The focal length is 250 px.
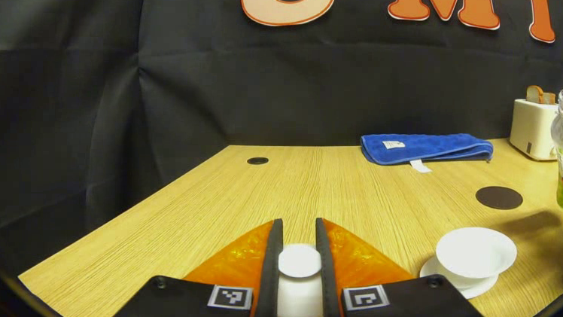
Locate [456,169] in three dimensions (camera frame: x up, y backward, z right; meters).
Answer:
(-0.050, -0.484, 0.429)

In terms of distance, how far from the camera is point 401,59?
0.534 m

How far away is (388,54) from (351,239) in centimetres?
60.2

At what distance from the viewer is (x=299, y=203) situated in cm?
42.9

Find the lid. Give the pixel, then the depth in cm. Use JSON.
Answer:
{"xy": [299, 260], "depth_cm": 11.5}

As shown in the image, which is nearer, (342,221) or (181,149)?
(342,221)

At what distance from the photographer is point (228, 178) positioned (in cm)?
54.0

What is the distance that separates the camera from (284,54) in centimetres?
60.9

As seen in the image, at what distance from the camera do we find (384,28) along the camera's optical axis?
509mm

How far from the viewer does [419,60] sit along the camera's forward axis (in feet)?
1.699

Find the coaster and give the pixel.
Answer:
(499, 197)

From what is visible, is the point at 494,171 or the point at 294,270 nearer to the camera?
the point at 294,270

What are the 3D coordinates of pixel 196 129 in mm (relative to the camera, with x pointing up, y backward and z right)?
(97, -743, -276)

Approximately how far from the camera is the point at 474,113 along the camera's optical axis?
0.551 m

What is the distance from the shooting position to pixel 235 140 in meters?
0.776

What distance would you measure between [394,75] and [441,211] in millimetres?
428

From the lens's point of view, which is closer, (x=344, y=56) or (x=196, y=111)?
(x=344, y=56)

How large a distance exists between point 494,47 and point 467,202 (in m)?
0.562

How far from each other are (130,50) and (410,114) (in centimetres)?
88.0
